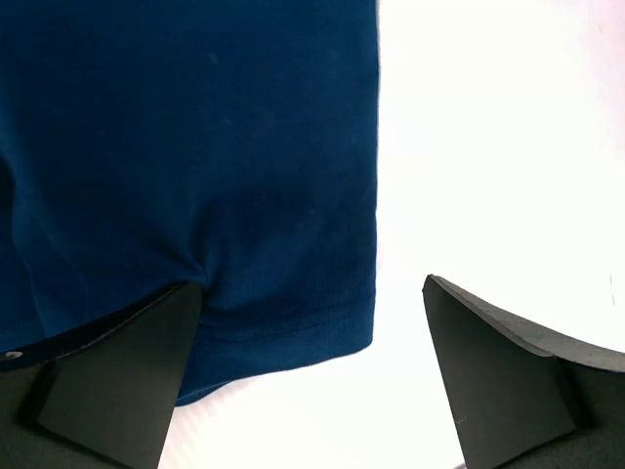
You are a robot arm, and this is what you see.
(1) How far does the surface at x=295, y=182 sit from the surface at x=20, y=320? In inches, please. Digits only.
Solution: 4.4
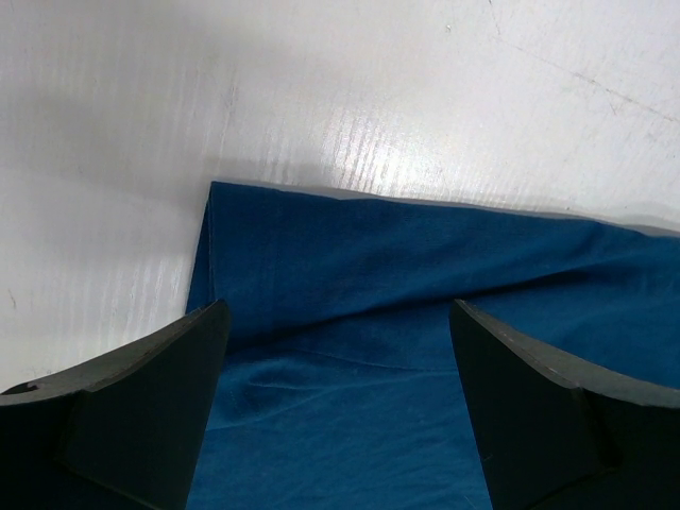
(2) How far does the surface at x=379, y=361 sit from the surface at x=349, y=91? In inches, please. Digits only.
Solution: 4.8
